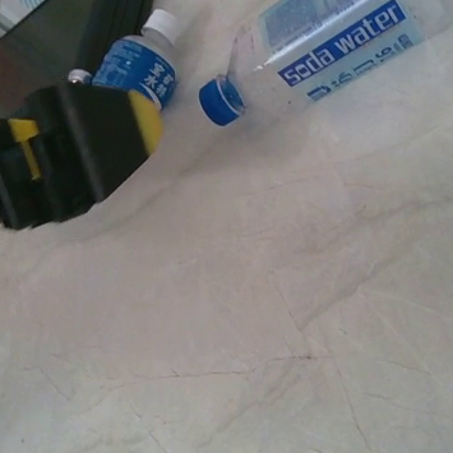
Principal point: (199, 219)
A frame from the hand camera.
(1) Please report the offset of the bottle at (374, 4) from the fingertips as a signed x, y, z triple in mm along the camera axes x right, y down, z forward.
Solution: 93, -151, 175
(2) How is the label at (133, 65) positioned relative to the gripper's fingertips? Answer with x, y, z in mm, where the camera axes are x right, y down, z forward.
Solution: -57, -164, 326
